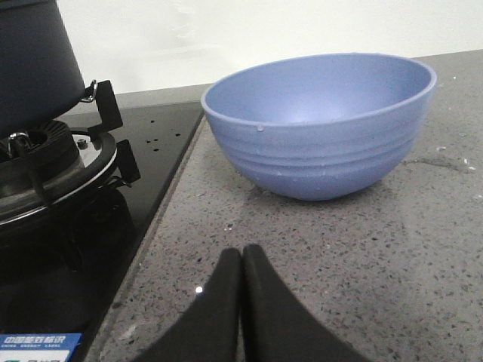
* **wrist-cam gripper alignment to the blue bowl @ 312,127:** right by 35 millimetres and up by 27 millimetres
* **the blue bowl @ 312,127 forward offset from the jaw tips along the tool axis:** 82 millimetres
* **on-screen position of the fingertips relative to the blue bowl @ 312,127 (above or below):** below
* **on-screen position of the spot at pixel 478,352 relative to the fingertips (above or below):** below
